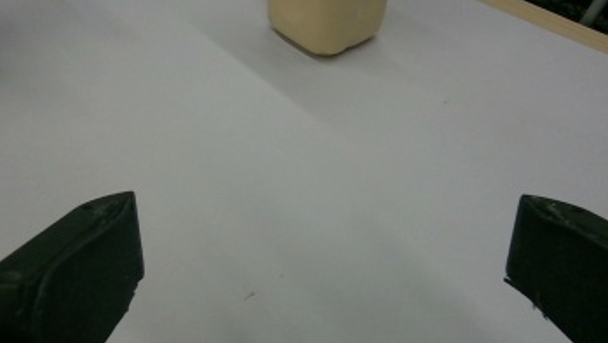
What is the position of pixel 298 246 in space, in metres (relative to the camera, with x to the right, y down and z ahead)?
(-0.003, 0.041, 0.205)

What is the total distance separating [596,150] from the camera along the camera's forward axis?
0.27 metres

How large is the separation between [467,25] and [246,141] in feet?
0.85

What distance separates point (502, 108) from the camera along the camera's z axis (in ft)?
0.96

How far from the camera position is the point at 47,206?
8.18 inches

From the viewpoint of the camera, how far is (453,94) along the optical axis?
0.986 ft

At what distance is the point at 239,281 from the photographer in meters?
0.19

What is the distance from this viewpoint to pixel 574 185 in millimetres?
249

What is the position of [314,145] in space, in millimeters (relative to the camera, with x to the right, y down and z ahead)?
(7, -17, 254)

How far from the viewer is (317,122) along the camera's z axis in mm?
268

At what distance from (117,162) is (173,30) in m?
0.16

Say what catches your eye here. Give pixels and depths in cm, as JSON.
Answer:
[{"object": "cup", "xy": [328, 9], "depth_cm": 28.0}]

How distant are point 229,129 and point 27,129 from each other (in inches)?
5.25

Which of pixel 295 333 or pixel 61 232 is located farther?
pixel 295 333

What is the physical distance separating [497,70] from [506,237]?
0.17 m

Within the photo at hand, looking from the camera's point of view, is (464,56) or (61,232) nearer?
(61,232)

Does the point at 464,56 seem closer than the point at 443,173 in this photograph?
No

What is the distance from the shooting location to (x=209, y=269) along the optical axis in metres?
0.19
